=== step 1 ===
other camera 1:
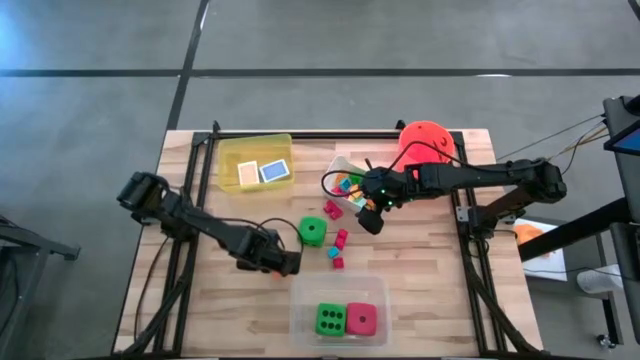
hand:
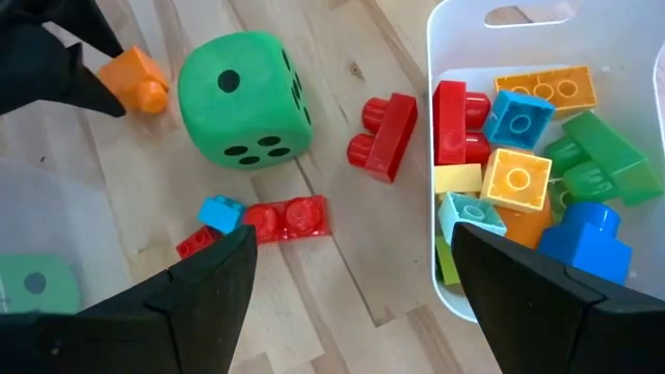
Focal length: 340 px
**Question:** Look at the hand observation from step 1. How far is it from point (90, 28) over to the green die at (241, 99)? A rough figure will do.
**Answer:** 8 inches

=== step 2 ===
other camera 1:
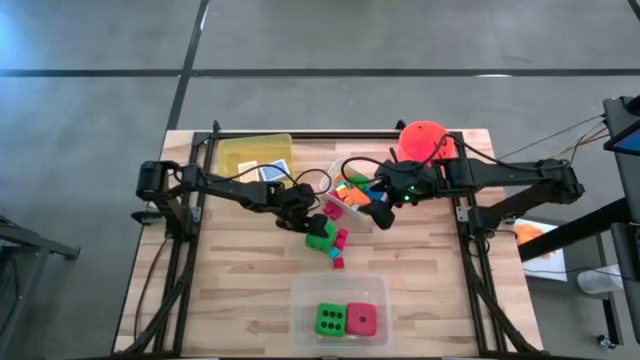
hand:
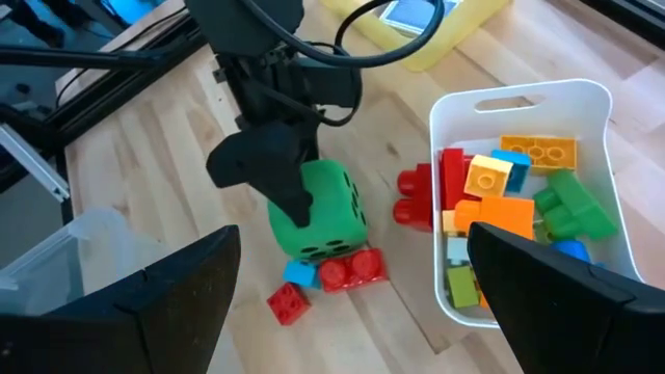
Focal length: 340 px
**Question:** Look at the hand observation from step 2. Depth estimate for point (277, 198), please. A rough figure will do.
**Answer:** 11 inches

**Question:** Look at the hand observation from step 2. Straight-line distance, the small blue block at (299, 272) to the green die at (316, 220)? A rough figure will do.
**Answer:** 3 inches

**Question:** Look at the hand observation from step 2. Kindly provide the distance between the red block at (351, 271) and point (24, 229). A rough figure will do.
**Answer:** 22 inches

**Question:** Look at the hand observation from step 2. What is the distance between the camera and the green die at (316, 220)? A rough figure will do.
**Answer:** 12 inches

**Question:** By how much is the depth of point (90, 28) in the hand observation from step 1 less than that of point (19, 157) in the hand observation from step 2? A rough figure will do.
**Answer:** 9 inches

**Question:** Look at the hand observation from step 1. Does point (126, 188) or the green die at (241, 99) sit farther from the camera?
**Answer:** Point (126, 188)

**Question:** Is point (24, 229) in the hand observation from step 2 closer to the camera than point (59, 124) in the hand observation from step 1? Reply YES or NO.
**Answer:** NO

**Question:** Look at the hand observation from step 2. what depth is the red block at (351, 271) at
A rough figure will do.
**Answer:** 13 inches

